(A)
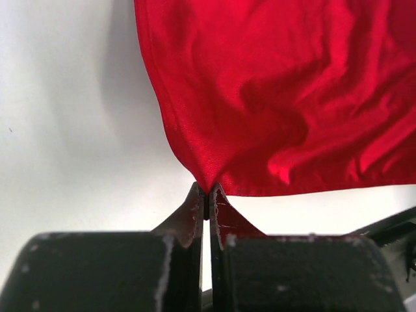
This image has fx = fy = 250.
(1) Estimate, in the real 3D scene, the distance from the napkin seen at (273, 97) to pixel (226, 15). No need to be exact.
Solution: roughly 7 centimetres
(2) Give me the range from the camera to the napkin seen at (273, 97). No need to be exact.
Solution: roughly 21 centimetres
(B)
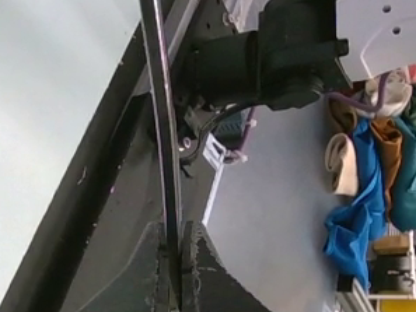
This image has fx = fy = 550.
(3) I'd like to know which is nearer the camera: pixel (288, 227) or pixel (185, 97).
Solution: pixel (185, 97)
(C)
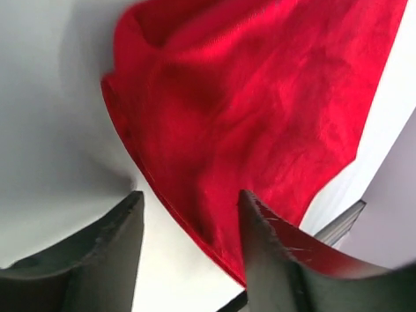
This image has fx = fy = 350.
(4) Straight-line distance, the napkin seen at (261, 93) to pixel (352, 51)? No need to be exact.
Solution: roughly 10 centimetres
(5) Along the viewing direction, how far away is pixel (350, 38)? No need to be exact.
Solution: roughly 22 centimetres
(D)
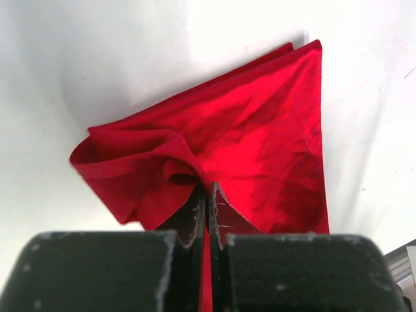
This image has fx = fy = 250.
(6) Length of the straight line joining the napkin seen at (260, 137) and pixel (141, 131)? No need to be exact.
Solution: roughly 9 centimetres
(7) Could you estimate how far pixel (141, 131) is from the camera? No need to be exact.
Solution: roughly 15 centimetres
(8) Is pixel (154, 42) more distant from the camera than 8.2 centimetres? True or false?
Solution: true
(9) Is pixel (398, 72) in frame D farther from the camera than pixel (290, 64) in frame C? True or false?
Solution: true
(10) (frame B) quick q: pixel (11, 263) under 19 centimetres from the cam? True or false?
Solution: false
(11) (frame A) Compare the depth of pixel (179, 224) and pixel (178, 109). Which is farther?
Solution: pixel (178, 109)
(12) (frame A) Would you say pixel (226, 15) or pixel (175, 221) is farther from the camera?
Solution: pixel (226, 15)
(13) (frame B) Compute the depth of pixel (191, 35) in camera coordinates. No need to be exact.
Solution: roughly 51 centimetres
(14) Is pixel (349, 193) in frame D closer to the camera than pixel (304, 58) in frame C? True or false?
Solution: false
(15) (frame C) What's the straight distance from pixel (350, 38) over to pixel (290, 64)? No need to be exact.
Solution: roughly 7 centimetres
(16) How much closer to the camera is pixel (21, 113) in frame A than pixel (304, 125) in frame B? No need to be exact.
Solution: 63 centimetres
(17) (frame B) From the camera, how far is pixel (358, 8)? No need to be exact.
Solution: roughly 42 centimetres
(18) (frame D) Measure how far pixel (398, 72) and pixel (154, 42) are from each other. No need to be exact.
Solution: roughly 24 centimetres
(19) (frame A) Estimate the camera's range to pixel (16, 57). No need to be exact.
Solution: roughly 15 centimetres
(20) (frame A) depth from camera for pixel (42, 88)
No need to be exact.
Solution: roughly 15 centimetres
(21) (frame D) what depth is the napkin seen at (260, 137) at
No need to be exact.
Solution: roughly 20 centimetres
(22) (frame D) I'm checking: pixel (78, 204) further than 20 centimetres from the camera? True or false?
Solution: false
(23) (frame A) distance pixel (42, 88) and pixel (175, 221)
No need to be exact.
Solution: roughly 13 centimetres
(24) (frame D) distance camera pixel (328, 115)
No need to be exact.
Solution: roughly 23 centimetres
